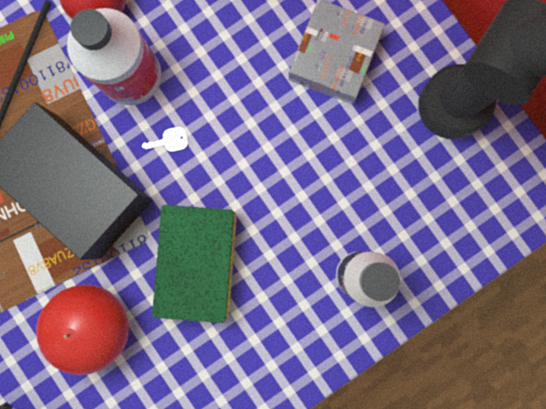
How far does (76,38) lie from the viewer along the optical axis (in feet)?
1.599

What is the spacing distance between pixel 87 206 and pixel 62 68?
16.6 centimetres

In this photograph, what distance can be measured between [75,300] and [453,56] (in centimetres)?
43.6

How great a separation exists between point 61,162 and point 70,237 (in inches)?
2.70

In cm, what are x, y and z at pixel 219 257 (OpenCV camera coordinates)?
(-5.0, 5.0, 57.0)

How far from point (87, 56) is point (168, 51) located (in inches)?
5.00

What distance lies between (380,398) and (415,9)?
0.977 meters

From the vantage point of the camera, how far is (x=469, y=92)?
19.93 inches

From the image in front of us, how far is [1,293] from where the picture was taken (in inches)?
23.80

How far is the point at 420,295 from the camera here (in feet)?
1.968

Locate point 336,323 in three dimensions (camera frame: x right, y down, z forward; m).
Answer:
(0.063, 0.117, 0.599)

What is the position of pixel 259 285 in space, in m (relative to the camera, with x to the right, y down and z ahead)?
(-0.013, 0.081, 0.603)

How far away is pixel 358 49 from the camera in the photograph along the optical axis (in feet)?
1.932

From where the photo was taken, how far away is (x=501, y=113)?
612 millimetres

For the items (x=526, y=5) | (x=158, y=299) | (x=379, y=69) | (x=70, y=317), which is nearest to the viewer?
(x=526, y=5)

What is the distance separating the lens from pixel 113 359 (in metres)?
0.554

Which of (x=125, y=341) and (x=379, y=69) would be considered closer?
(x=125, y=341)

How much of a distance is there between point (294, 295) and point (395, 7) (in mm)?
310

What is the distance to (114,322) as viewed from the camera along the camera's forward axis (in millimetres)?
545

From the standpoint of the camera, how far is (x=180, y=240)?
1.874 feet

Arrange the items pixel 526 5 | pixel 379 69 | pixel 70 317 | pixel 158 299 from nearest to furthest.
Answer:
1. pixel 526 5
2. pixel 70 317
3. pixel 158 299
4. pixel 379 69
